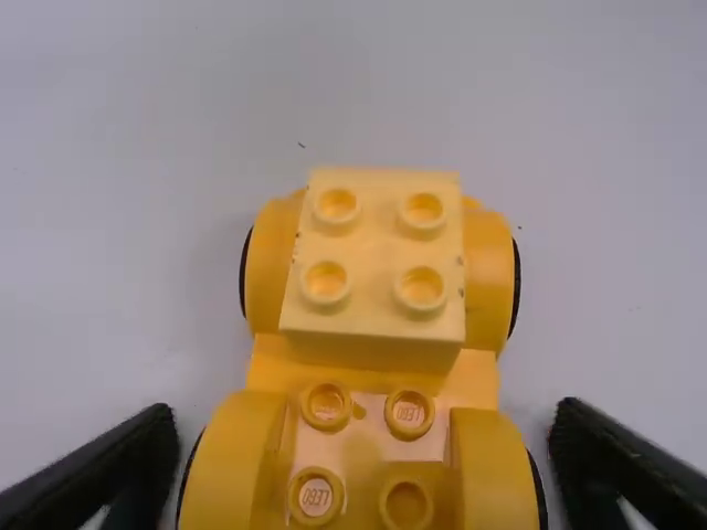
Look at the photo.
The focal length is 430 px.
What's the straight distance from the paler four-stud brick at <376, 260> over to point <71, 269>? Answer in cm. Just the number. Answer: 9.9
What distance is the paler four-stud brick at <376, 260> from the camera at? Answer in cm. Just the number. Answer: 8.0
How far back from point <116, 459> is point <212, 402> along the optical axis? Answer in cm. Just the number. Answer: 3.4
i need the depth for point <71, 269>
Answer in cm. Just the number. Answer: 12.6
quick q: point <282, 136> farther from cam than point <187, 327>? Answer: Yes.
